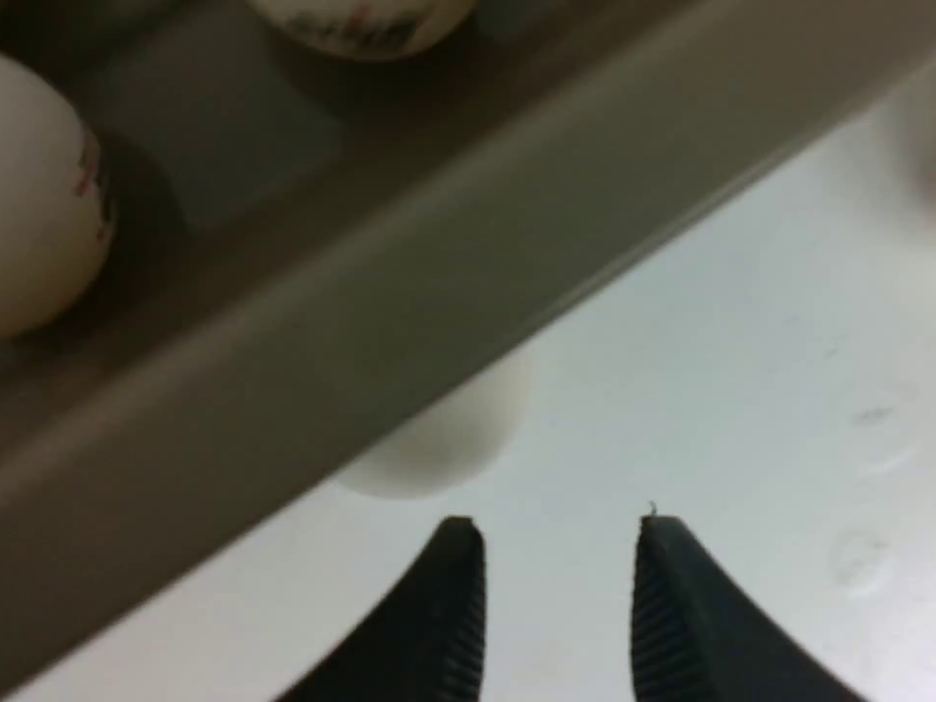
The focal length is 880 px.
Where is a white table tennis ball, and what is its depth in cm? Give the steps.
Pixel: (15, 203)
Endpoints: (15, 62), (15, 334)
Size in the image = 334 - 62 = 272 px
True size ≈ 3.6 cm
Depth = focal length · true size / size in the image = 880 · 3.6 / 272 = 11.6 cm
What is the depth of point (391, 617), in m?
0.089
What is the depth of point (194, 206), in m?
0.144
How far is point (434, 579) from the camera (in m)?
0.097
